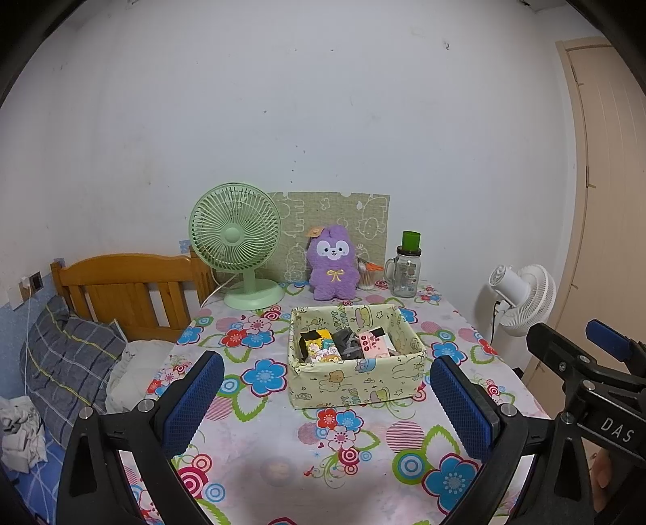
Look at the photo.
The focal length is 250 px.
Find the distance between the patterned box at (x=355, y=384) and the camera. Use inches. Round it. 13 inches.
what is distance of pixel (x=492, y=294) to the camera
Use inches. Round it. 35 inches.
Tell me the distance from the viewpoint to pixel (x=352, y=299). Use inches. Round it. 27 inches.
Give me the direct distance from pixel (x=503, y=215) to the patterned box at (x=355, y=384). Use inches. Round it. 35 inches.
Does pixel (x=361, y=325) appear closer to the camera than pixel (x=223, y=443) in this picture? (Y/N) N.
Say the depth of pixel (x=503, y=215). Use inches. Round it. 30 inches.
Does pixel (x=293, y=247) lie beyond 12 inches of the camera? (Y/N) Y.
